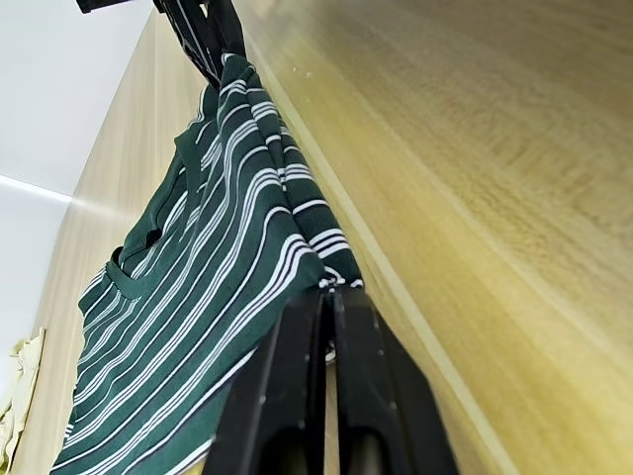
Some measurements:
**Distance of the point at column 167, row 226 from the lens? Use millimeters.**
Seen from the camera, the point at column 167, row 226 lies at a depth of 236 millimeters.

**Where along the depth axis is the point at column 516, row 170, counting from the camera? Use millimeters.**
In this image, the depth of the point at column 516, row 170 is roughly 84 millimeters.

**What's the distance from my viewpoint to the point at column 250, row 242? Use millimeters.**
The point at column 250, row 242 lies at roughly 130 millimeters from the camera.

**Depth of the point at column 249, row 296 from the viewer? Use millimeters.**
The point at column 249, row 296 has a depth from the camera of 123 millimeters.

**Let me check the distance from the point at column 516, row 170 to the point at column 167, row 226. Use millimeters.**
From the point at column 516, row 170 to the point at column 167, row 226 it is 232 millimeters.

